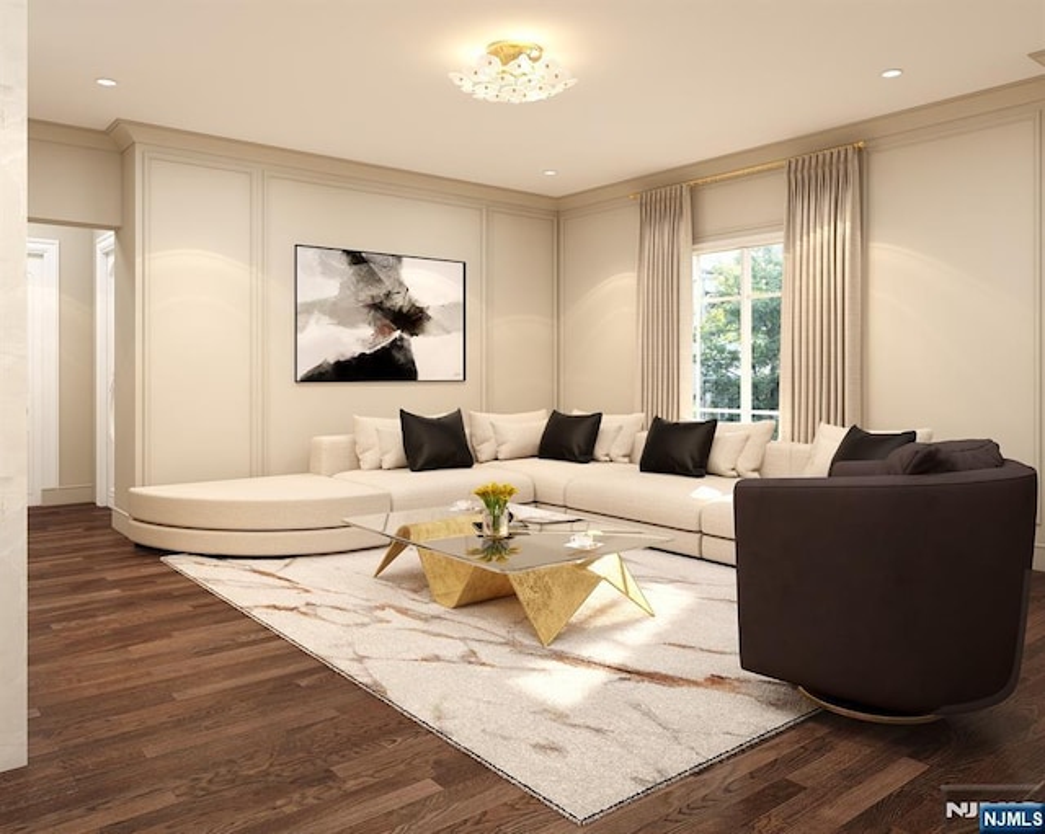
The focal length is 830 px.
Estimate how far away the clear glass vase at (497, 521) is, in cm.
390.4
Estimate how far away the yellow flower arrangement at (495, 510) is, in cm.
387.2
